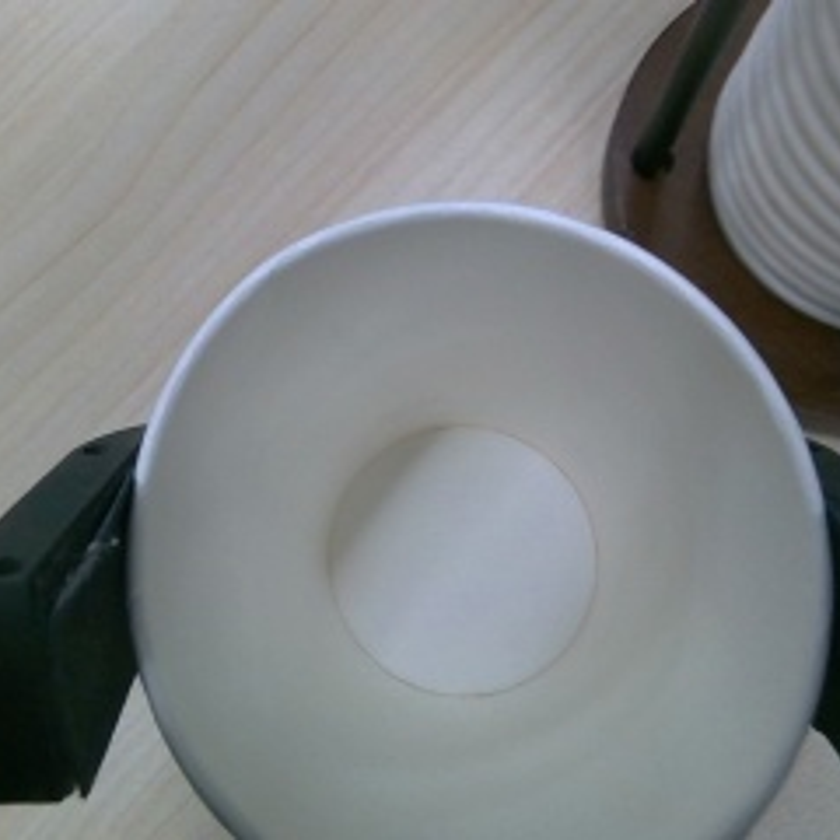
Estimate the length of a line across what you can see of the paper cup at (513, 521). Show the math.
Real span ≈ 6.4 cm
Endpoints: (134, 521), (820, 521)
Span in the image = 820 - 134 = 686 px
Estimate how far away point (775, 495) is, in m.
0.071
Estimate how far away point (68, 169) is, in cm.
18.0
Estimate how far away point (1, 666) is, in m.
0.062
